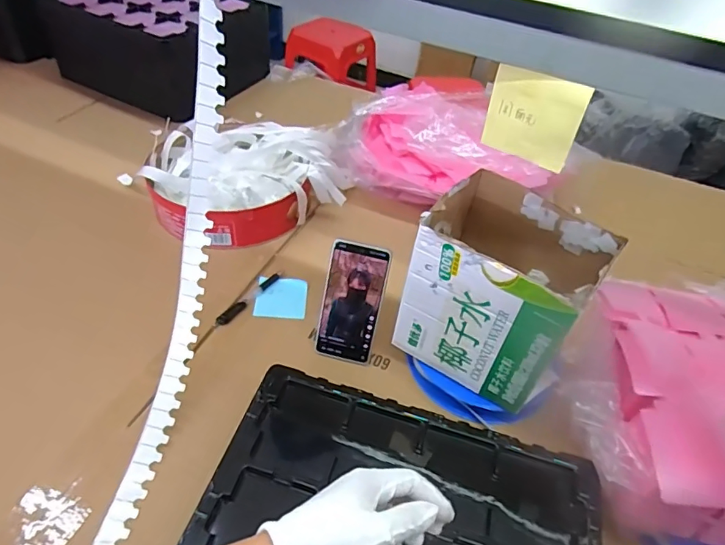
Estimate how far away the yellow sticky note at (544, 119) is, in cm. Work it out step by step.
Edges: (490, 96), (577, 131)
Actual size across the view ≈ 7.8 cm
Size in pixels = sqrt((577 - 490)^2 + (131 - 96)^2) = 94 px
Focal length ≈ 490 px
Depth = focal length * actual size / size in pixels = 490 * 7.8 / 94 = 40.7 cm
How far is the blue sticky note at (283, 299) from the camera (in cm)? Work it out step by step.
Edges: (255, 300), (306, 300)
Actual size across the view ≈ 8.0 cm
Size in pixels = 306 - 255 = 51 px
Depth = focal length * actual size / size in pixels = 490 * 8.0 / 51 = 76.9 cm
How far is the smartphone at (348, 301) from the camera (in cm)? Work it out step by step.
Edges: (365, 244), (341, 360)
Actual size across the view ≈ 16.0 cm
Size in pixels = sqrt((365 - 341)^2 + (360 - 244)^2) = 118 px
Depth = focal length * actual size / size in pixels = 490 * 16.0 / 118 = 66.4 cm
